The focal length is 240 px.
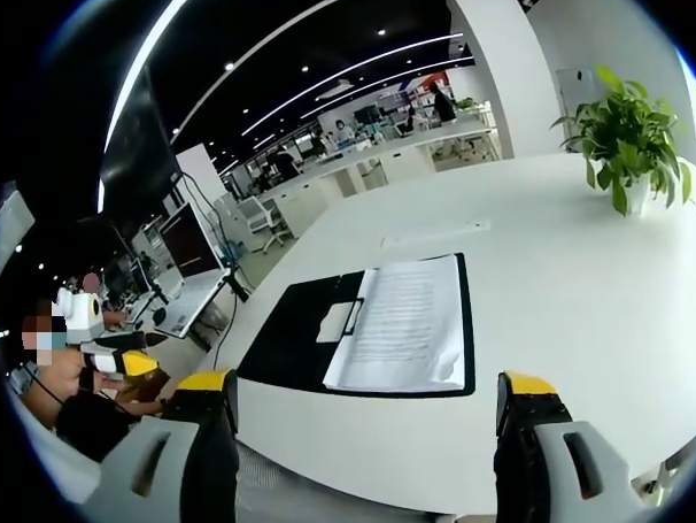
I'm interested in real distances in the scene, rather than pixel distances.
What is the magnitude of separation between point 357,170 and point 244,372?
11.753 ft

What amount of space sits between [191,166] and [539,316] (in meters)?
5.22

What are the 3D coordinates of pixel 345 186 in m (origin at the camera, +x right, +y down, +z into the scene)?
(-0.049, -1.091, 3.429)

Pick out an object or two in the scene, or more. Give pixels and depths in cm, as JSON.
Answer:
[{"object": "pages", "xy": [404, 323], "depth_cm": 38.7}]

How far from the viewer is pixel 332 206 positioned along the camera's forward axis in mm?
1256

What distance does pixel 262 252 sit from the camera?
3.65m

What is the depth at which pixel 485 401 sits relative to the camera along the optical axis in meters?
0.23

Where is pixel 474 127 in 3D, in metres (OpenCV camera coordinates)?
(1.342, -1.477, 2.068)

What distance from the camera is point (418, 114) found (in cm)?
406.8

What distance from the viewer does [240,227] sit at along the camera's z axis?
359.7 centimetres

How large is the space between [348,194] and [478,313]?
3409 mm

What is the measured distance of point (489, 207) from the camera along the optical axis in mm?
593

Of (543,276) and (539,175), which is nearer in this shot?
(543,276)

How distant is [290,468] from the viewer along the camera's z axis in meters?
0.24

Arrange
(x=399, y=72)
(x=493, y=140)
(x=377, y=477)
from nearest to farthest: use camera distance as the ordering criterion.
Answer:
1. (x=377, y=477)
2. (x=493, y=140)
3. (x=399, y=72)

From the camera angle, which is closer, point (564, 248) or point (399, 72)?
point (564, 248)

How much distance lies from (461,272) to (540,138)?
2.75m

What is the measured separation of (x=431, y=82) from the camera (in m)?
4.64
